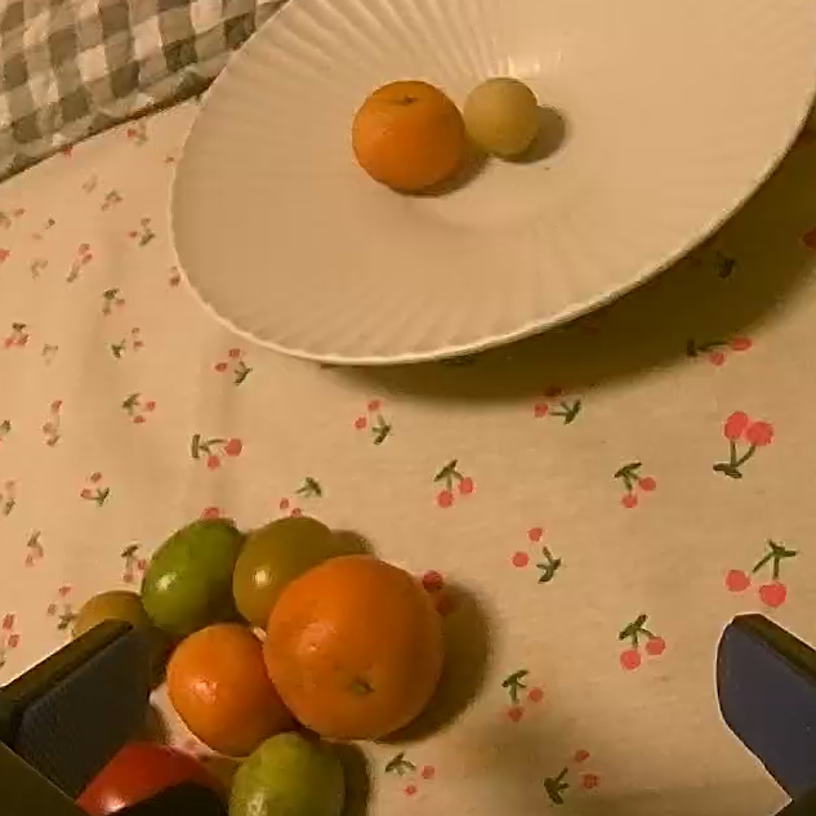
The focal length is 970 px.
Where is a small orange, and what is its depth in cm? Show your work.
Location: (409, 126)
Edge pixels: (369, 96), (449, 176)
Apparent size = sqrt((449 - 369)**2 + (176 - 96)**2) = 113 px
Physical size ~ 3.6 cm
Distance from the camera = focal length * physical size / apparent size = 970 * 3.6 / 113 = 30.9 cm
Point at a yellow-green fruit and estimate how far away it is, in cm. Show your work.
Location: (288, 545)
Edge pixels: (235, 601), (317, 521)
Apparent size = sqrt((317 - 235)**2 + (601 - 521)**2) = 115 px
Physical size ~ 3.0 cm
Distance from the camera = focal length * physical size / apparent size = 970 * 3.0 / 115 = 25.3 cm
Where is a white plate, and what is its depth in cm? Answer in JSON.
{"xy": [660, 22], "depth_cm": 29.1}
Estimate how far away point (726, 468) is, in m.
0.224
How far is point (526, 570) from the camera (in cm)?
23.1
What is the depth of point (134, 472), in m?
0.300
